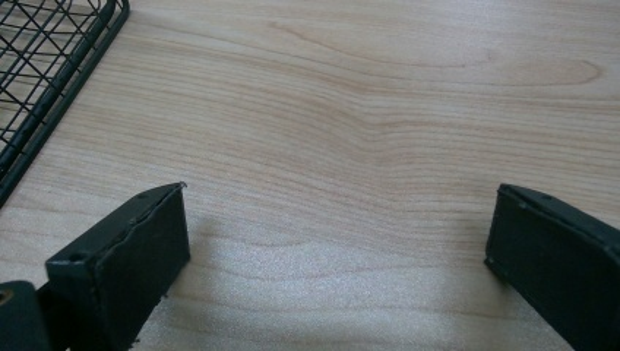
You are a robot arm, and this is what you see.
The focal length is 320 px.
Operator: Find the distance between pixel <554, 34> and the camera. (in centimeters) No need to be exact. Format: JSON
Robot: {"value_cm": 14}
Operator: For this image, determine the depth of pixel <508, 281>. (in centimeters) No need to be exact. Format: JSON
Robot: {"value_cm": 9}
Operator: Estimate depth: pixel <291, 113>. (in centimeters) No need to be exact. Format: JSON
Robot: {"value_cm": 12}
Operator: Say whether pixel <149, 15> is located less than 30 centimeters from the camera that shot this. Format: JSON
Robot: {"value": true}
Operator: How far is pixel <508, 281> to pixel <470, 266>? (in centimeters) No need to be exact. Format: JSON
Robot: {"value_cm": 1}
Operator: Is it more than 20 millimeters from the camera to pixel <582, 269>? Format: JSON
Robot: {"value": true}
